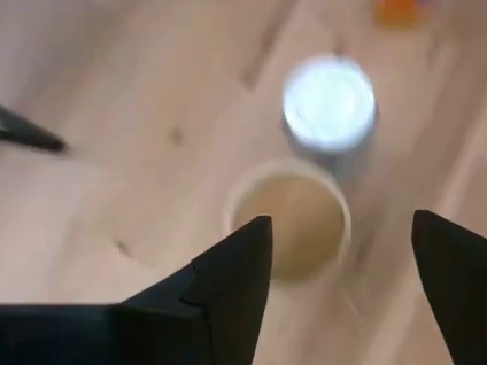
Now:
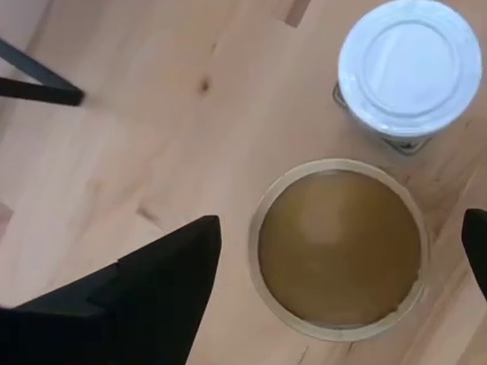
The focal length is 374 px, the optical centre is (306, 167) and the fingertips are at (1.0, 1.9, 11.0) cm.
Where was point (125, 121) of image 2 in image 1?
[105, 166]
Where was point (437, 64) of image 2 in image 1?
[348, 102]
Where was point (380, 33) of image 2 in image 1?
[309, 83]
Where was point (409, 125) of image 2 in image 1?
[334, 141]
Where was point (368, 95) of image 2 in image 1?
[306, 122]
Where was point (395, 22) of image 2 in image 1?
[320, 76]
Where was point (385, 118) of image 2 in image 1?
[318, 138]
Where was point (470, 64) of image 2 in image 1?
[368, 99]
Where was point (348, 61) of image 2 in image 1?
[291, 99]
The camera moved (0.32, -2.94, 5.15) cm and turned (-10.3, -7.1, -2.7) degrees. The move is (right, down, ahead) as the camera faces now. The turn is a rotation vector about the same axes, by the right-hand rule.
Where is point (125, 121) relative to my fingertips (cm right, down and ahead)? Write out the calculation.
In image 1: (105, 166)
Lens distortion: small
Corrected for the turn = (105, 166) rotated by (10.3, 7.1, 2.7) degrees = (160, 92)
Shift in x = 160 - 125 = 35 px
Pixels from centre = 160 - 306 = -146 px
Depth = (focal length * move right - pixels from centre * move ahead) / shift = (374 * 0.32 - (-146) * 5.15) / 35 = (119.68 - (-751.9)) / 35 = 871.58 / 35 = 24.9 cm
Right of the camera = (x - centre x) * depth / focal length = (125 - 306) * 24.9 / 374 = -12.1 cm
Down from the camera = (y - centre y) * depth / focal length = (121 - 167) * 24.9 / 374 = -3.1 cm
From the fingertips = (right, down, depth) - fingertips = (-12.1, -3.1, 24.9) - (1.0, 1.9, 11.0) = (-13.1, -5.0, 13.9) cm
Between the fingers? no
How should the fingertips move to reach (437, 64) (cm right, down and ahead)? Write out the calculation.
In image 1: (348, 102)
Lens distortion: small
Corrected for the turn = (348, 102) rotated by (10.3, 7.1, 2.7) degrees = (404, 31)
Shift in x = 404 - 437 = -33 px
Pixels from centre = 404 - 306 = 98 px
Depth = (focal length * move right - pixels from centre * move ahead) / shift = (374 * 0.32 - 98 * 5.15) / (-33) = (119.68 - 504.7) / (-33) = -385.02 / (-33) = 11.7 cm
Right of the camera = (x - centre x) * depth / focal length = (437 - 306) * 11.7 / 374 = 4.1 cm
Down from the camera = (y - centre y) * depth / focal length = (64 - 167) * 11.7 / 374 = -3.2 cm
From the fingertips = (right, down, depth) - fingertips = (4.1, -3.2, 11.7) - (1.0, 1.9, 11.0) = (3.1, -5.1, 0.7) cm
Between the fingers? no
